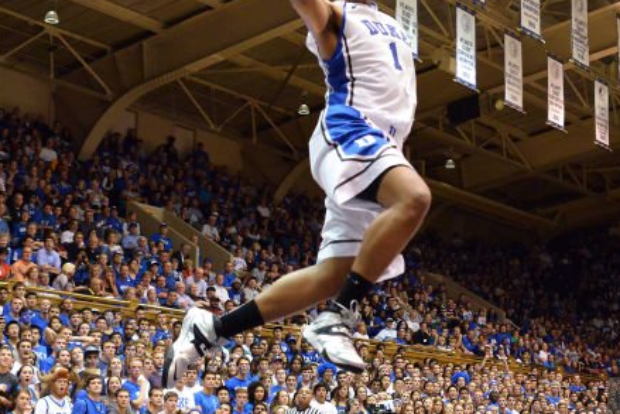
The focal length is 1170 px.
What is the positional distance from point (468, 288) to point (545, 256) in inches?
235

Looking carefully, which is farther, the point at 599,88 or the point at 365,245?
the point at 599,88

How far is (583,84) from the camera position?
27.1m

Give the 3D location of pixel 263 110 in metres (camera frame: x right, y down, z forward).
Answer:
(-1.04, -2.20, 27.51)

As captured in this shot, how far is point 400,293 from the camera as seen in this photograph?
24918mm

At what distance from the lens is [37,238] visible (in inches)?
695

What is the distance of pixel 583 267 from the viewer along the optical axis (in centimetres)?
3558

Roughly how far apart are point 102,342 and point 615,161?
21.4 meters

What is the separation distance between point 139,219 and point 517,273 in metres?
13.7

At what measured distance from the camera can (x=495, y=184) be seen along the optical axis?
103 ft

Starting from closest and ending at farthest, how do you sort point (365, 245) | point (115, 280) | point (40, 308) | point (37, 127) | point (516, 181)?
point (365, 245)
point (40, 308)
point (115, 280)
point (37, 127)
point (516, 181)

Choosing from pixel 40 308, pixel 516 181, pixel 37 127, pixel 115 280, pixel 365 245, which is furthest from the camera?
pixel 516 181

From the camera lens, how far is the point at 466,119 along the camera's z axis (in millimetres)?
25666

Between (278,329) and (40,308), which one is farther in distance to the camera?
(278,329)

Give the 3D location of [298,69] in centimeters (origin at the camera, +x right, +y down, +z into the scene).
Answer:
(-21, -293, 2561)

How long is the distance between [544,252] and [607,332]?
3953 millimetres

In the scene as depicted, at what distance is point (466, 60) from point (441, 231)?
16.9 meters

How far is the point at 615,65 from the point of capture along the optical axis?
25.2 metres

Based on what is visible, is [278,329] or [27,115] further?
[27,115]

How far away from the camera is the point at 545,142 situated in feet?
97.3

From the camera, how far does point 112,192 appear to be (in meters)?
22.2

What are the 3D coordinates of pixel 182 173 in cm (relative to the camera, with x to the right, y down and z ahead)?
(-259, -69, 2494)

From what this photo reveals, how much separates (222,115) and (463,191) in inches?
286
